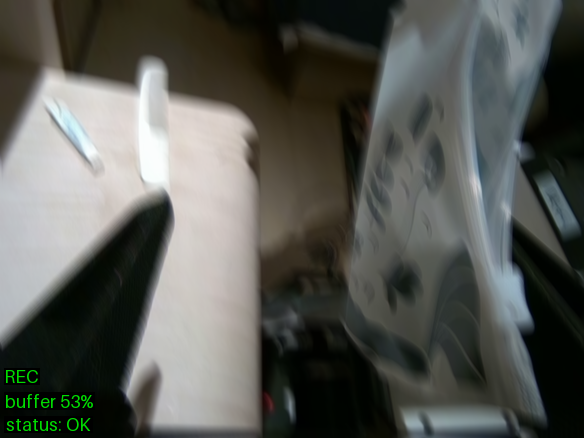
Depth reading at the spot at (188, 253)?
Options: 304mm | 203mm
304mm
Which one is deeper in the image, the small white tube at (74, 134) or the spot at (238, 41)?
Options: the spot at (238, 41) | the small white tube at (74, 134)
the spot at (238, 41)
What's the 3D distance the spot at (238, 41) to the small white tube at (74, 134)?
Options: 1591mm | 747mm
1591mm
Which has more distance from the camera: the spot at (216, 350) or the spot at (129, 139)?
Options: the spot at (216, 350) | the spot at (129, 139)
the spot at (129, 139)
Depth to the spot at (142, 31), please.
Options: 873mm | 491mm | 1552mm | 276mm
1552mm
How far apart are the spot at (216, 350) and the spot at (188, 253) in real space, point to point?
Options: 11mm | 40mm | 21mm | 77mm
77mm
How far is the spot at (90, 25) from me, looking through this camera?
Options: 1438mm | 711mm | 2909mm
1438mm
